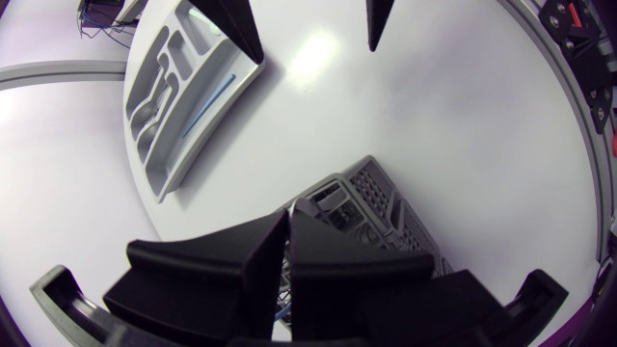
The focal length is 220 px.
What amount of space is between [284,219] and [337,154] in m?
0.165

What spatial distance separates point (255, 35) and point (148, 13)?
646 mm

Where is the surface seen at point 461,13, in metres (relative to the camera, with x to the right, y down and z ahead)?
(0.182, -0.162, 0.153)

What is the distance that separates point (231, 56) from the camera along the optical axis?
29.6 centimetres

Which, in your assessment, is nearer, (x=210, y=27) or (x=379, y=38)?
(x=379, y=38)

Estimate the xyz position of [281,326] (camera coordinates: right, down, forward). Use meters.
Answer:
(-0.036, 0.352, 0.355)

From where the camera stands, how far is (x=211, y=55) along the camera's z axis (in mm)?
276

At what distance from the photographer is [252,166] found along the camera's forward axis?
314mm

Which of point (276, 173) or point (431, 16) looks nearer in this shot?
point (431, 16)

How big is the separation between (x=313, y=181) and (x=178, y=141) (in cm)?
29.3

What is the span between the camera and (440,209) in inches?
8.04

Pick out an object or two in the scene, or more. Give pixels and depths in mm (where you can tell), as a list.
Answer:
- organizer (208, 125): 285 mm
- basket (371, 197)

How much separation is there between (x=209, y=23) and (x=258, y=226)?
38.0 cm

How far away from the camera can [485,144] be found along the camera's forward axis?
0.170 meters

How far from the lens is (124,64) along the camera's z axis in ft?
1.777

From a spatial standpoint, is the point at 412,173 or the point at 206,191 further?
the point at 206,191

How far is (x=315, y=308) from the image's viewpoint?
0.042 m

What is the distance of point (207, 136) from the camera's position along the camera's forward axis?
328 millimetres
